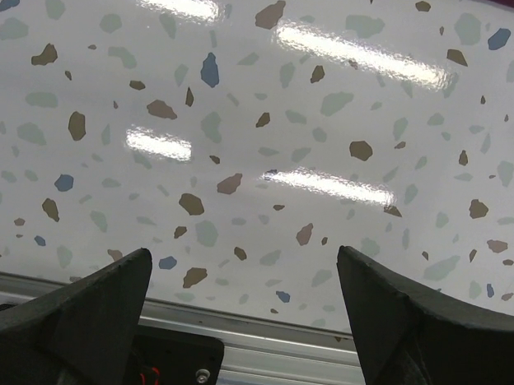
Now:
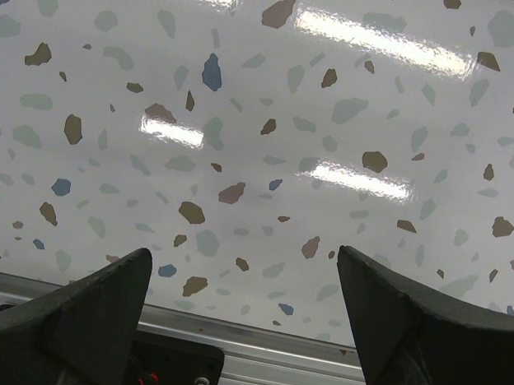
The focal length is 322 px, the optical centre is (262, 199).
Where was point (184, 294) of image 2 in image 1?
[184, 286]
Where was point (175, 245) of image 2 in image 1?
[176, 237]
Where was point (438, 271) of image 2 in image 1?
[423, 252]
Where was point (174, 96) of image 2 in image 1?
[174, 93]
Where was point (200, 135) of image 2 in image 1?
[199, 129]
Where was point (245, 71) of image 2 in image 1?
[241, 68]
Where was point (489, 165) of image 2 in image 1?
[463, 151]
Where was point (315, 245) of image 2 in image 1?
[309, 232]
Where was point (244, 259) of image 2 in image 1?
[242, 248]
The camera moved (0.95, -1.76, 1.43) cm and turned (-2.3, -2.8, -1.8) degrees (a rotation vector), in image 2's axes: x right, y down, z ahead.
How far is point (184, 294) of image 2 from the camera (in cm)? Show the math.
In image 1: (184, 286)
Lens distortion: small
Without the rotation = (184, 286) rotated by (2.3, 2.8, 1.8) degrees = (199, 269)
Disparity in y = 269 - 294 = -25 px
Pixels from centre = 269 - 199 = 70 px
Depth = (focal length × move down - pixels from centre × move ahead) / disparity = (322 × (-1.76) - 70 × 1.43) / (-25) = (-566.72 - 100.1) / (-25) = -666.82 / (-25) = 26.7 cm
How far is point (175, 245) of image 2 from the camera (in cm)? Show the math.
In image 1: (176, 237)
Lens distortion: small
Without the rotation = (176, 237) rotated by (2.3, 2.8, 1.8) degrees = (192, 221)
Disparity in y = 221 - 245 = -24 px
Pixels from centre = 221 - 199 = 22 px
Depth = (focal length × move down - pixels from centre × move ahead) / disparity = (322 × (-1.76) - 22 × 1.43) / (-24) = (-566.72 - 31.46) / (-24) = -598.18 / (-24) = 24.9 cm
